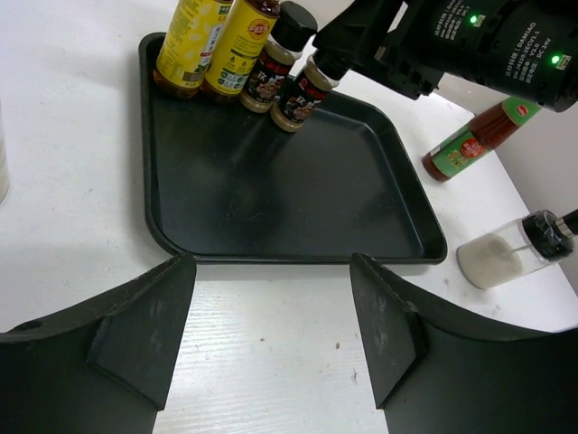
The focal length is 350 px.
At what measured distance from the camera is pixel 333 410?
0.859 ft

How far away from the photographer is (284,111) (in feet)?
1.24

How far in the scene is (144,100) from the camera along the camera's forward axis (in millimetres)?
280

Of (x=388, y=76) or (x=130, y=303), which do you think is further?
(x=388, y=76)

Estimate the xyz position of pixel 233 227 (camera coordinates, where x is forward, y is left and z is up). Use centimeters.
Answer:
(29.5, 4.1, -0.4)

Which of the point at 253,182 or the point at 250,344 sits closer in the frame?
the point at 250,344

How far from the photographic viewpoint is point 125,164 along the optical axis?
10.69 inches

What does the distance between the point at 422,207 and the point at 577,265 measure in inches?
17.85

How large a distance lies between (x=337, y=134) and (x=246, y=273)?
0.823ft

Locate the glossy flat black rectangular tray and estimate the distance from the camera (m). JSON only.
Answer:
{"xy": [271, 199], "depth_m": 0.334}

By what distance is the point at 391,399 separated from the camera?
0.09 metres

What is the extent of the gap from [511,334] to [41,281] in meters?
0.23

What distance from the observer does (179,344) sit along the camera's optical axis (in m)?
0.13

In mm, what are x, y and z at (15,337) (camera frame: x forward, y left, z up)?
(61, 46, -20)

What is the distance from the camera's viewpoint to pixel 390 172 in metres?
0.47

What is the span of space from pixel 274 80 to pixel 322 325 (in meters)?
0.24

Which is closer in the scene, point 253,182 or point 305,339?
point 305,339

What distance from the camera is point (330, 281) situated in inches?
12.73
